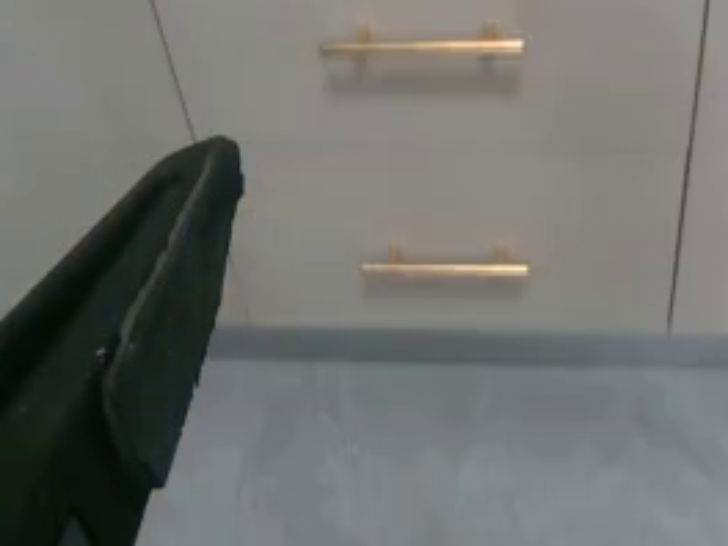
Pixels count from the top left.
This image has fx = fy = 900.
1. If you stretched a string from the spot at pixel (547, 282) straight to the spot at pixel (602, 500), how long would it be?
About 21.7 cm
2. Between the spot at pixel (241, 34) and the spot at pixel (417, 285), how far is it?
About 30.1 cm
3. Give me the range from the camera to the spot at pixel (602, 500).
About 86.9 cm
4. camera to the spot at pixel (241, 34) distance pls
About 70.6 cm
5. For this image, determine the depth of the spot at pixel (547, 282).
About 86.0 cm
6. What's the z-distance of the spot at pixel (605, 191) from the camera?
About 76.8 cm
7. How far does the spot at pixel (707, 238) lie from the point of view of this shot?
About 79.4 cm
8. How far back from the lens is the spot at pixel (417, 285)?
About 88.1 cm
